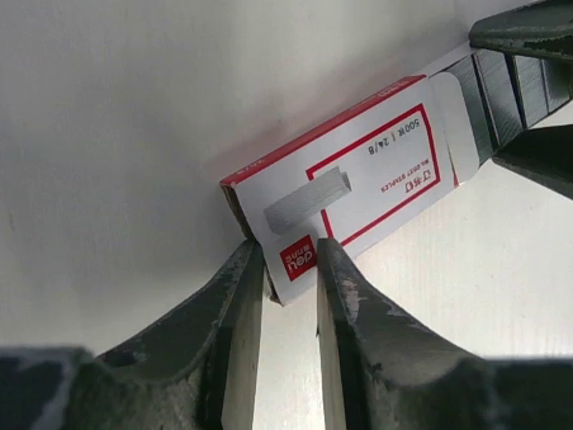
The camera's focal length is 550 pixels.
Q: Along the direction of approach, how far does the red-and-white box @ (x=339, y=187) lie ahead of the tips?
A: 1.2 cm
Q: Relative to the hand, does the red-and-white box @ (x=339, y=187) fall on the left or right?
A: Right
